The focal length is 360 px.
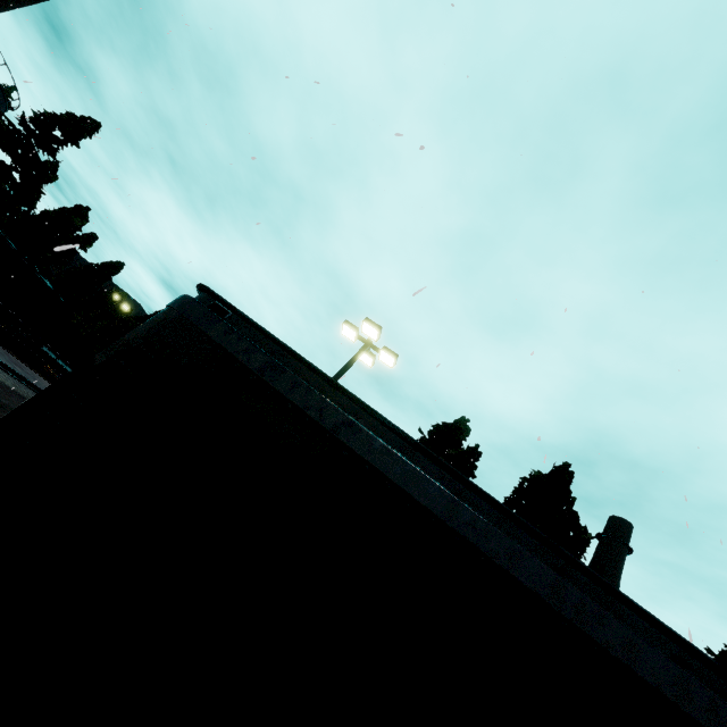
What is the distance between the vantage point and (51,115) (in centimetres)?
3045

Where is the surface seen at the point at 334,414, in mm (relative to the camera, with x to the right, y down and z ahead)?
(-127, 222, 1595)

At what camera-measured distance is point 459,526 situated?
54.9 inches

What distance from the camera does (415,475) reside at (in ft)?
4.87

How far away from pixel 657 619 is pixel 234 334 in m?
2.03

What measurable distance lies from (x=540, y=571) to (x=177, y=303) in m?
1.98

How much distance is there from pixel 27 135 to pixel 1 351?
2059 cm

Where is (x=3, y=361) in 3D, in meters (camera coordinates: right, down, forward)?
(-21.09, -0.10, 21.33)

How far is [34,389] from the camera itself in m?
23.2

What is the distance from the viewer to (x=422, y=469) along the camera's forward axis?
60.9 inches

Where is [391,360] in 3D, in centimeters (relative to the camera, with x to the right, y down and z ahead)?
(101, -10, 1316)

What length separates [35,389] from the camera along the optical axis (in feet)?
76.3

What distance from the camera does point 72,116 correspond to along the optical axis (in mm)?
31047

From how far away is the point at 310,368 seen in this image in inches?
68.8

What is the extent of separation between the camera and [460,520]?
1406mm
